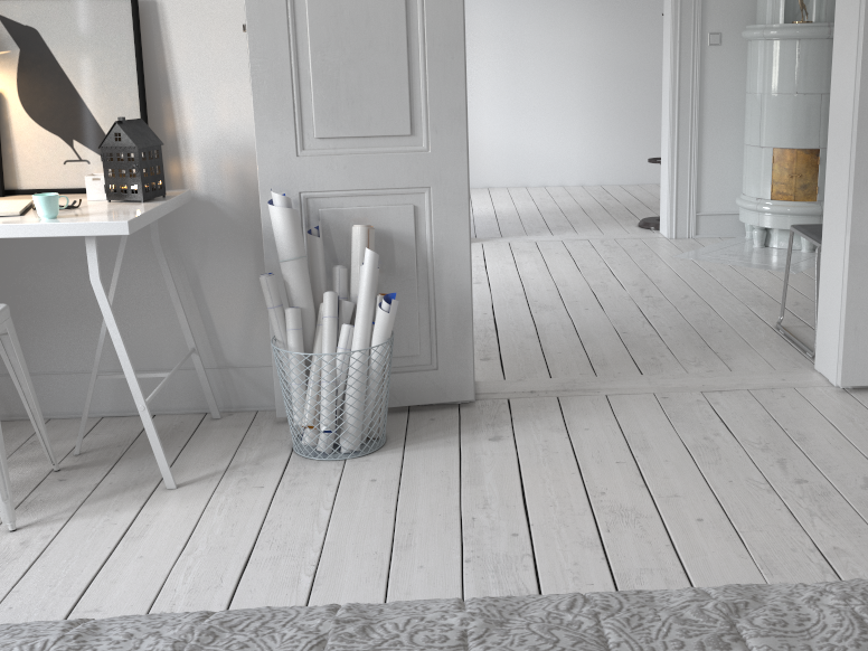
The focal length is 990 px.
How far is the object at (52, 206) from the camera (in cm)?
265.4
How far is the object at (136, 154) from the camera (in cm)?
296.3
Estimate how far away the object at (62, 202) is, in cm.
280.3
